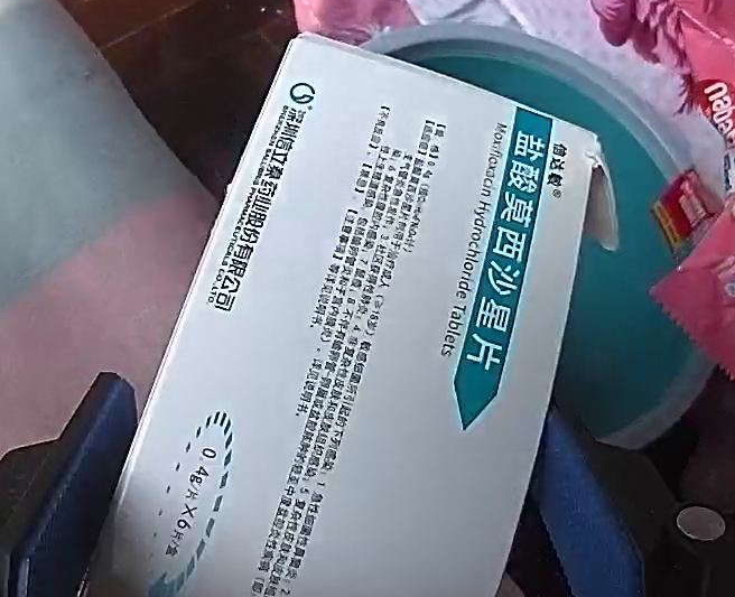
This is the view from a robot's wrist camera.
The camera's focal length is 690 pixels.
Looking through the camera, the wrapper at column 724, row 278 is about 15.7 cm away.
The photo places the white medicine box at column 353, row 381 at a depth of 10.3 cm.
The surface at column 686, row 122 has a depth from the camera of 40.2 cm.
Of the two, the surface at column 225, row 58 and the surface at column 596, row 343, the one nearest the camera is the surface at column 596, row 343.
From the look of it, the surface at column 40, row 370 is 18.4 cm from the camera.
